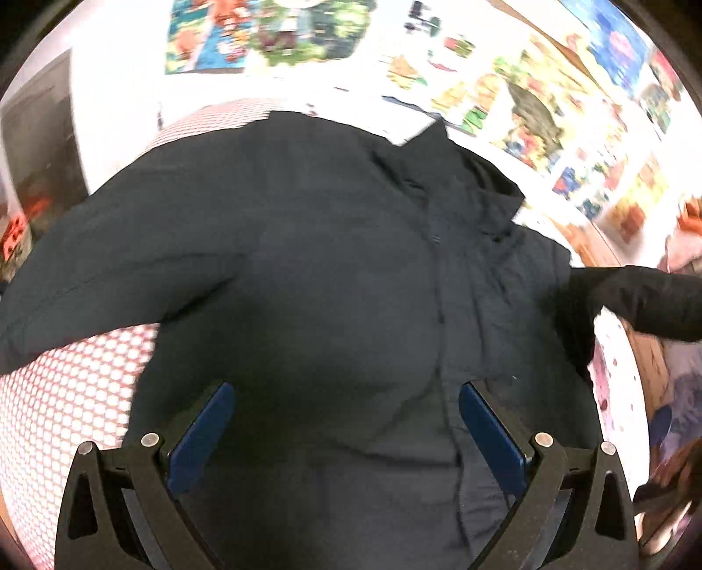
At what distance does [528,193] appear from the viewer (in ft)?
1.967

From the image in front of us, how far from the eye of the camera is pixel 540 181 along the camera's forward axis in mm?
560

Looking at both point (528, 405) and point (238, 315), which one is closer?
point (238, 315)

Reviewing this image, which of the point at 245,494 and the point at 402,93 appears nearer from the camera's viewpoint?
the point at 245,494

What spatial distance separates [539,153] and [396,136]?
1.452 ft

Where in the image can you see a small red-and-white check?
[66,395]

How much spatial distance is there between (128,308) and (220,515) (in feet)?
0.484

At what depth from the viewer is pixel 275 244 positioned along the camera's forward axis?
0.670 ft

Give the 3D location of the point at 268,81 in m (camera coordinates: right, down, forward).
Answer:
(-0.178, -0.508, 0.437)

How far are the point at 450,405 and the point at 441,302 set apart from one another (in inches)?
4.10

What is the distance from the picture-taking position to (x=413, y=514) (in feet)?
0.440

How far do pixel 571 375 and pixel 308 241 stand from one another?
374mm

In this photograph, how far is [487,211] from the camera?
0.363 m

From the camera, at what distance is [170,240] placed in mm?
165

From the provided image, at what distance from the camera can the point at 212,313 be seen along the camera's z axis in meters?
0.172

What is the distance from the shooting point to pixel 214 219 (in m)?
0.189

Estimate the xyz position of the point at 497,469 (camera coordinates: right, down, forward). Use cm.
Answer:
(5.1, 5.5, 6.8)

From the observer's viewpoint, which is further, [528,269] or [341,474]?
[528,269]

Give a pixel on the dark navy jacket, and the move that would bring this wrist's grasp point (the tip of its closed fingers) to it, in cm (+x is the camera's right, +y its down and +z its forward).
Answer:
[334, 263], offset (-1.0, -6.8, 8.3)
